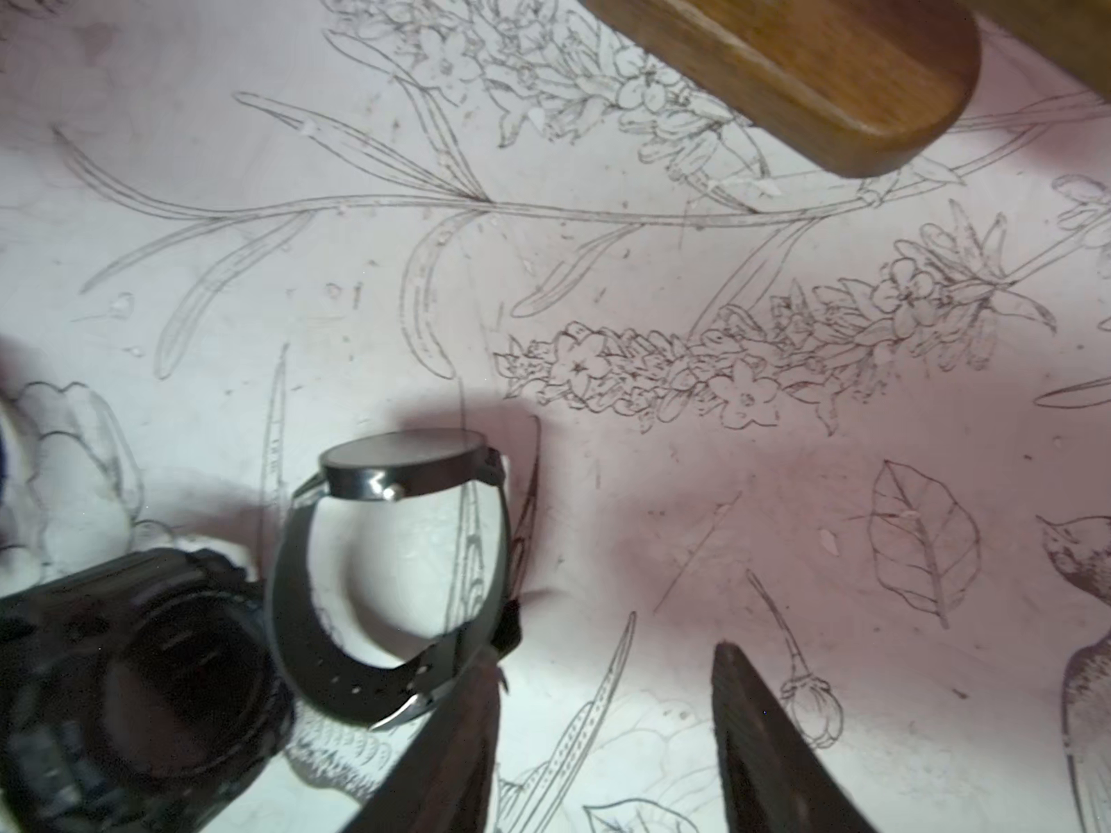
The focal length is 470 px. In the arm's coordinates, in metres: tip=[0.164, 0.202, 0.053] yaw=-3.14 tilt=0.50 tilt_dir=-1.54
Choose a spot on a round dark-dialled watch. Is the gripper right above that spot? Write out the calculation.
Round dark-dialled watch: at (351, 681)
Going straight down, the gripper lands at: (610, 593)
Gap right in the image ≈ -0.070 m
Gap up in the image ≈ -0.018 m
Image right, in the arm's axes = (cos(yaw), sin(yaw)) = (cos(-3.14), sin(-3.14)) = (-1.000, -0.002)
Image up, in the arm's axes = (-sin(yaw), cos(yaw)) = (0.002, -1.000)
Move = gap right × image right + gap up × image up = -0.070 × (-1.000, -0.002) + (-0.018) × (0.002, -1.000) = (0.070, 0.018) m
New position = tip + move = (0.164, 0.202) + (0.070, 0.018) = (0.234, 0.220) m
Distance to move = √(0.070² + 0.018²) = 0.072 m
Lined up (within 0.02 m)? 0.072 ≥ 0.02, so no
